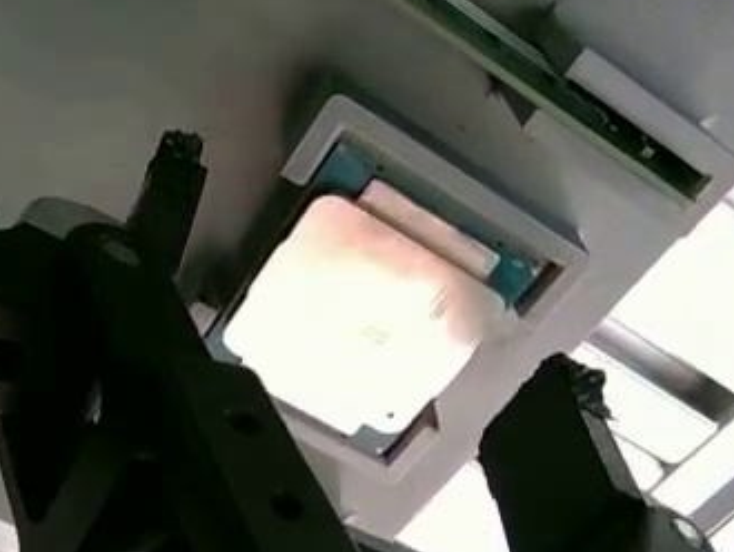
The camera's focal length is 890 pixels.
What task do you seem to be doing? I seem to be picking up a processor from, or placing it into, a grey frame with my gripper.
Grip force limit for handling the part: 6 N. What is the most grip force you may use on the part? I may use at most 6 N of grip force.
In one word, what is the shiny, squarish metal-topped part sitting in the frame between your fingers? CPU
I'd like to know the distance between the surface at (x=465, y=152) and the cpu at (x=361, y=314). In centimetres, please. 3.5
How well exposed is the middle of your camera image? It is overexposed, with a bright glare washing out most of the detail there.
